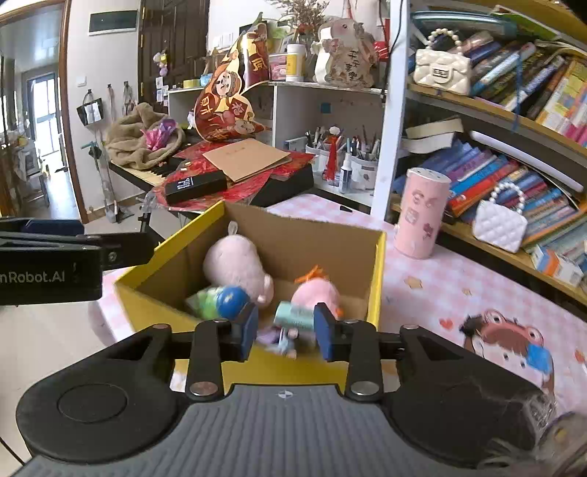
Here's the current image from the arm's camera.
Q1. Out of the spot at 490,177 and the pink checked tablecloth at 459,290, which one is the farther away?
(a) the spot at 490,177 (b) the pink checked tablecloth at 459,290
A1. (a) the spot at 490,177

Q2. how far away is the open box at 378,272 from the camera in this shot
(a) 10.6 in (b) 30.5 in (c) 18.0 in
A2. (a) 10.6 in

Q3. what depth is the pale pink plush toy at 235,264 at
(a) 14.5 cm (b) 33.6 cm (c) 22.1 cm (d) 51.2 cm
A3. (b) 33.6 cm

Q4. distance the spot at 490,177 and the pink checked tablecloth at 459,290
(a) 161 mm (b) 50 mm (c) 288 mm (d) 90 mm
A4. (c) 288 mm

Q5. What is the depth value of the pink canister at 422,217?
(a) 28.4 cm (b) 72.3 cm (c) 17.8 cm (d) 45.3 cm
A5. (d) 45.3 cm

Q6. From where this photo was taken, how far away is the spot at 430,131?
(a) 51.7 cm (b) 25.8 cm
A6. (a) 51.7 cm

